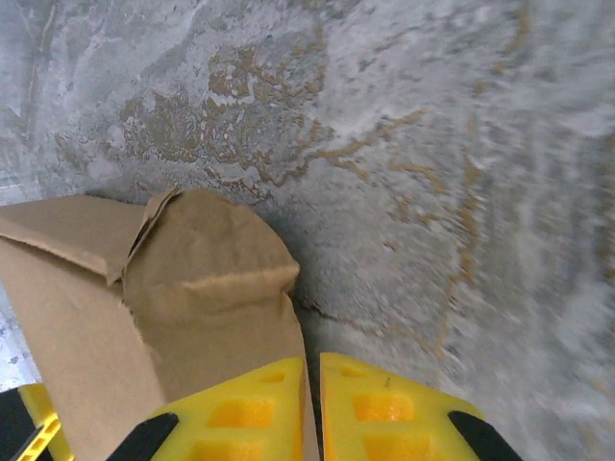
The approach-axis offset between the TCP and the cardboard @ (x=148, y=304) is 0.6 in.
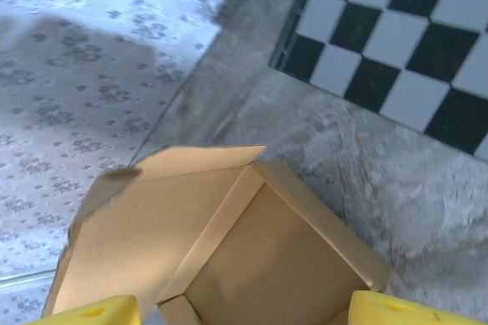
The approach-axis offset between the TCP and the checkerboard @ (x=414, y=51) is 8.5 in.
